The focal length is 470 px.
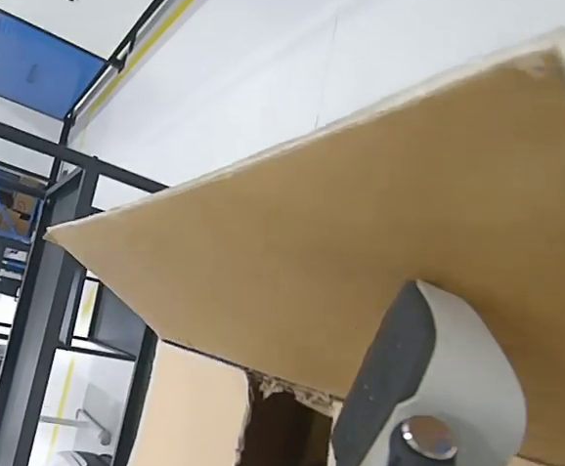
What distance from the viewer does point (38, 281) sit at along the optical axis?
0.903m

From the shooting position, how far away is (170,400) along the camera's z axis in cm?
32.6

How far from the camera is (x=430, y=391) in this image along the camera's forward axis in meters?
0.082

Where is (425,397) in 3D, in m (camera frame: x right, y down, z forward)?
(0.022, 0.027, 0.081)

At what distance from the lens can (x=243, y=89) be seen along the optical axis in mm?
2000

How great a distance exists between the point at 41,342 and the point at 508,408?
2.487ft

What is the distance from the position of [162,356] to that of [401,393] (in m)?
0.295

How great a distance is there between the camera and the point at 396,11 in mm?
1482

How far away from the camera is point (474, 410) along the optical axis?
82 millimetres

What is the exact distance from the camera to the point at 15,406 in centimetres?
74.5

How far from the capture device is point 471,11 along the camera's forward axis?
128.0 centimetres

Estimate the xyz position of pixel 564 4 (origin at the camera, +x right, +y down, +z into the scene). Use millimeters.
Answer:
(561, -455, 1082)

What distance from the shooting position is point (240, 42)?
2.156m

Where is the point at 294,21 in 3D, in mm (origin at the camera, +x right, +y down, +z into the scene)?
(37, -785, 1871)
